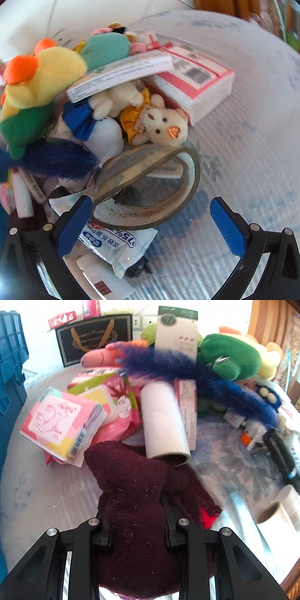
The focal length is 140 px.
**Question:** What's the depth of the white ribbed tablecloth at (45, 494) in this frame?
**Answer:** 14.9 centimetres.

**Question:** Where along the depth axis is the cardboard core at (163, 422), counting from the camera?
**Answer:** 14.0 centimetres.

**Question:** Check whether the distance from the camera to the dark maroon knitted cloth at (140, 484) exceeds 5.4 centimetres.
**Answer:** Yes.

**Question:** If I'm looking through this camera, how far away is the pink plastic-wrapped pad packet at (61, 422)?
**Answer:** 12.5 centimetres.

